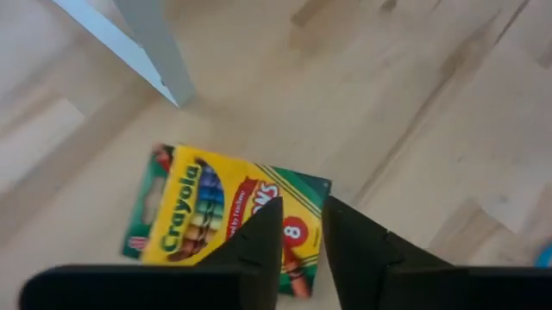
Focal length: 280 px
Question: Checking: how far is the spot at pixel (280, 93) from my camera right now? Give it in cm.
Answer: About 19.2 cm

Question: How much distance separates the camera from the crayon box @ (229, 219)? Give it in cm.
Answer: About 16.1 cm

Question: Looking at this photo, would you say the spot at pixel (478, 223) is nearer to the camera than the spot at pixel (224, 244)?
Answer: No

Question: The spot at pixel (348, 159) and the crayon box @ (229, 219): distance? Give it in cm.
Answer: About 8.6 cm

Question: The spot at pixel (390, 111) — depth? Give it in cm.
Answer: About 19.7 cm

Question: Find the distance between the spot at pixel (260, 109) and the camera. Give it in cm.
Answer: About 18.8 cm

Question: Please report the distance between the lens and the spot at pixel (348, 159). Give it in cm.
Answer: About 18.6 cm

Question: what depth is the spot at pixel (80, 99) at
Give it in cm.
Answer: About 17.9 cm

